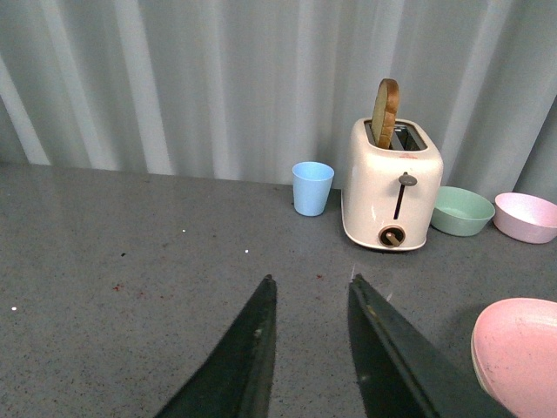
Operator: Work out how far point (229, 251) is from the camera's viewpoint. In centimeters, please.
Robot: 55.6 cm
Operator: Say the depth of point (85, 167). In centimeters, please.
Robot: 81.5 cm
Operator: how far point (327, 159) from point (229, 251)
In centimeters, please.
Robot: 32.5 cm
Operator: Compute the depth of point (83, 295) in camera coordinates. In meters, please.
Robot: 0.463 m
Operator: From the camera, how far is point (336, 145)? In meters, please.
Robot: 0.730 m
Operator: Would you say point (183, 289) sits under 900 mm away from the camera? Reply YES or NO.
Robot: YES
